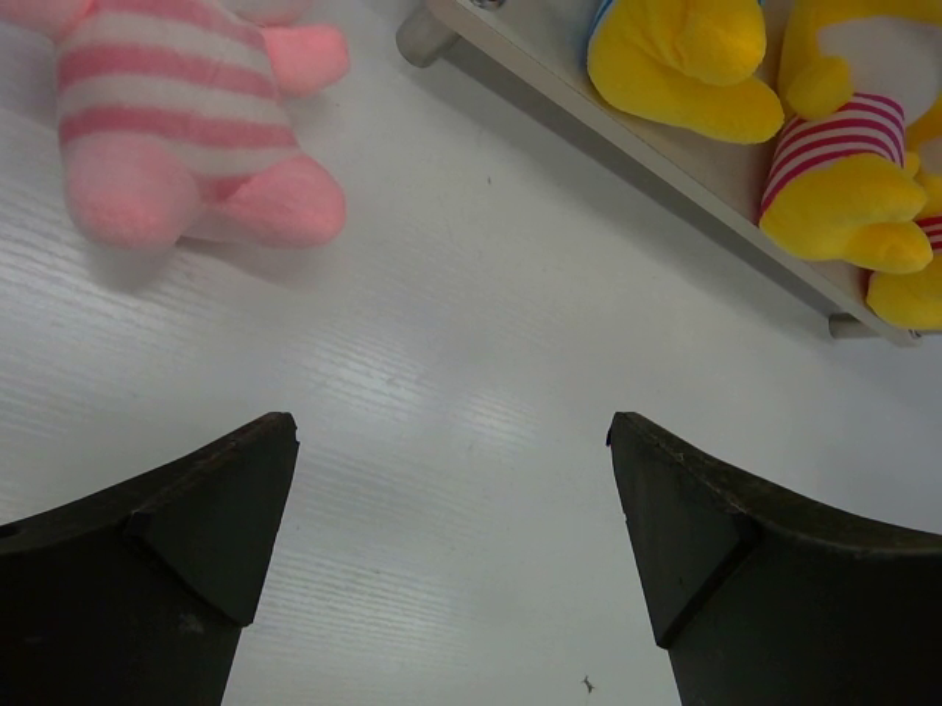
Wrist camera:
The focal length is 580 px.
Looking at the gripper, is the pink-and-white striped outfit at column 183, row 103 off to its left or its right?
Left, judging by the image.
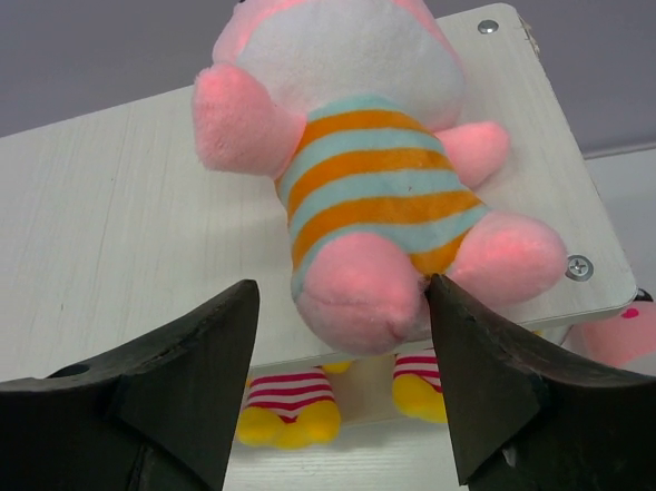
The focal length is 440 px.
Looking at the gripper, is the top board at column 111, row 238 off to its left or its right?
Left, judging by the image.
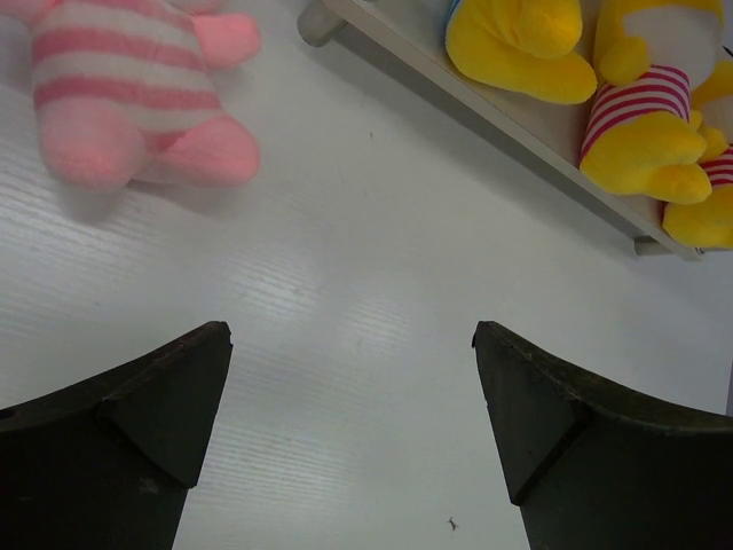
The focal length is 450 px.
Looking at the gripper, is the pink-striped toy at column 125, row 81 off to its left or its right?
Left, judging by the image.
